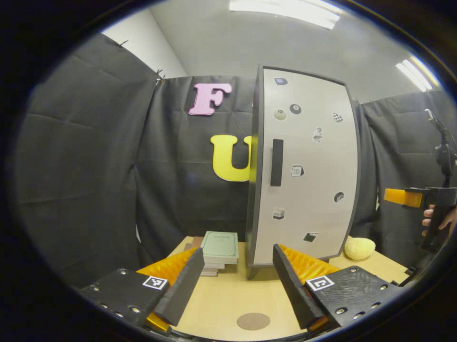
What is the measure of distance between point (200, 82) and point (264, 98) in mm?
810

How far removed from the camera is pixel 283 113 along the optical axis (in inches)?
16.65

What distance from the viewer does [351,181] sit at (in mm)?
401

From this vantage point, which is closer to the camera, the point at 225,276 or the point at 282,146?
the point at 282,146

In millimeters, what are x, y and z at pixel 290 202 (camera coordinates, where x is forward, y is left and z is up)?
(430, -190, -109)

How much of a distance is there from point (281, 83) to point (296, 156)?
0.300m

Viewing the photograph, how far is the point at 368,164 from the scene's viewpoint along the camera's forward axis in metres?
0.859

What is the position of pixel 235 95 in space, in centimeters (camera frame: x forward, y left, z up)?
(95.6, -3.7, 60.8)

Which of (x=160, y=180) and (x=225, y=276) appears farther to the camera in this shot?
(x=160, y=180)

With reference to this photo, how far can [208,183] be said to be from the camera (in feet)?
2.994

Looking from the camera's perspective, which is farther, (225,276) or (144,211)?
(144,211)

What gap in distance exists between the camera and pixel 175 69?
1.726m

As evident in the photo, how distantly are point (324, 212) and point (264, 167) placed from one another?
0.893 ft

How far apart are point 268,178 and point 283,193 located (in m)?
0.069

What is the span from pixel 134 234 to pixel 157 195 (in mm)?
352

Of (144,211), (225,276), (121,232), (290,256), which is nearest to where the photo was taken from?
(290,256)

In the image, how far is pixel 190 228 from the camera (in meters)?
0.925

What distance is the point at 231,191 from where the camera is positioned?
904 mm

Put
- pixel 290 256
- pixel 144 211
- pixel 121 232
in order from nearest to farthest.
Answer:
pixel 290 256
pixel 121 232
pixel 144 211

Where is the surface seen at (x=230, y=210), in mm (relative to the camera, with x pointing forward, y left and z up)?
(907, -8, -278)

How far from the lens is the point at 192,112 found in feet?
3.108

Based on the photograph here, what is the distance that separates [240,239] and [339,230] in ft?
2.152

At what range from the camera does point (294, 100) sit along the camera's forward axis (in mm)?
417
